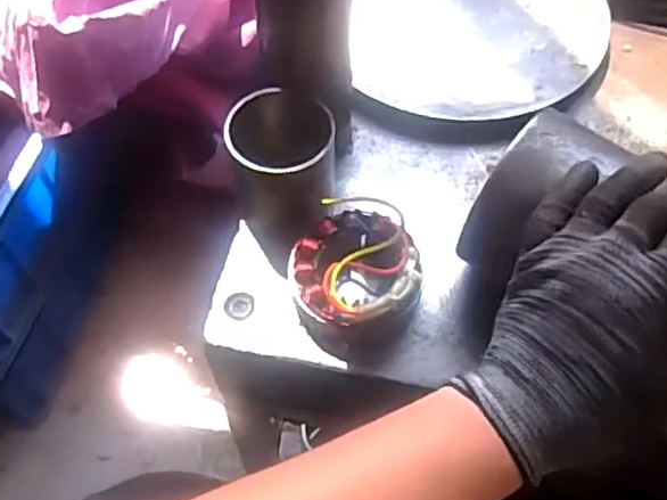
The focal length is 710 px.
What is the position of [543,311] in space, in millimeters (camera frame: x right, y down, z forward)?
(108, 32, 362)

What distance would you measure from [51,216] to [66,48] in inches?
10.10

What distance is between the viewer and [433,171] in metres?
0.551

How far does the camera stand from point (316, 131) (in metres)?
0.486

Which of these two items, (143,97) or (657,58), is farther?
(143,97)

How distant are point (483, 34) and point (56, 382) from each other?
2.158 feet

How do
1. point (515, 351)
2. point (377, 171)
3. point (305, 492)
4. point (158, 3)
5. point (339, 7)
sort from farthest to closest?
point (158, 3)
point (377, 171)
point (339, 7)
point (515, 351)
point (305, 492)

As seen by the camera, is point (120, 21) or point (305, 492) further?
point (120, 21)

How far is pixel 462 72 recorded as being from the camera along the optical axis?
0.581m

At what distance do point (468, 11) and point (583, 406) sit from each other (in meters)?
0.392

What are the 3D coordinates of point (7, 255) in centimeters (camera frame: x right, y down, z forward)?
(-34.0, 0.6, 75.7)

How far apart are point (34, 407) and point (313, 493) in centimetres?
67.5

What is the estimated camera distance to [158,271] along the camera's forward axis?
3.091ft

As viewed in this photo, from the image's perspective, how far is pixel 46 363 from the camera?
893 mm

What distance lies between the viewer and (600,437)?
34.2 cm

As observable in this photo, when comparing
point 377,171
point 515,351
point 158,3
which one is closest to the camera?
point 515,351

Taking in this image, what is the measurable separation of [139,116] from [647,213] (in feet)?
2.115

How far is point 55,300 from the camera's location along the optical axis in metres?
0.878

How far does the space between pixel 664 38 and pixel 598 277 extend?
0.386m

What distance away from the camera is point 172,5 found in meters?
0.707

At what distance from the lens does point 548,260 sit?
37.6 cm

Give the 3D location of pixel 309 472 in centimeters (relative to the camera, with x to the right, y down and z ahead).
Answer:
(-1.1, 10.6, 33.8)

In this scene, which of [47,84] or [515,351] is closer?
[515,351]
